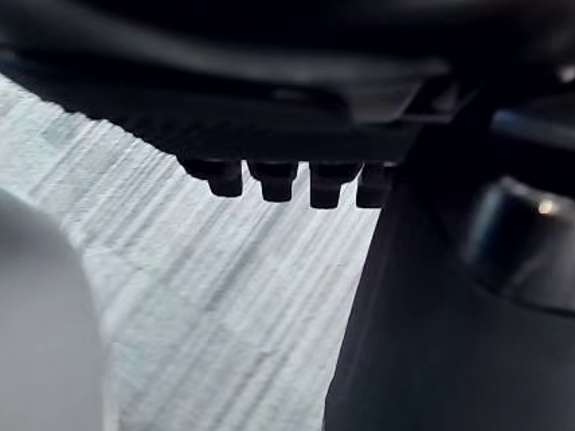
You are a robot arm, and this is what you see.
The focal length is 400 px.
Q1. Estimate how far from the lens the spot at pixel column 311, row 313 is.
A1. 57.6 cm.

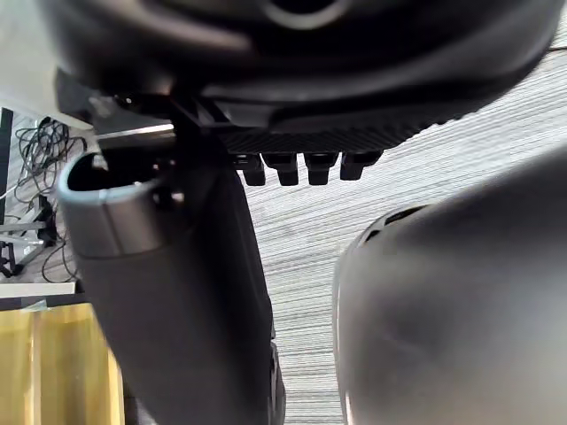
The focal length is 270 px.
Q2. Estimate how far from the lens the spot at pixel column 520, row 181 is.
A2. 17.9 cm.

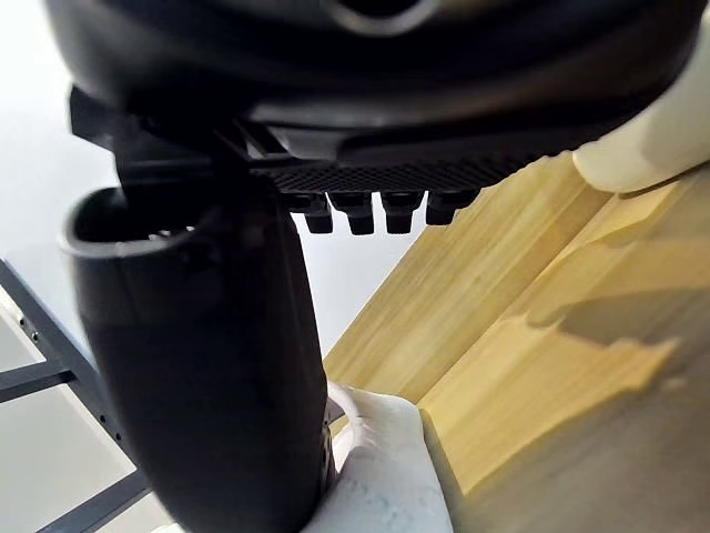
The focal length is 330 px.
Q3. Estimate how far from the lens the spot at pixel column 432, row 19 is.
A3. 3.9 cm.

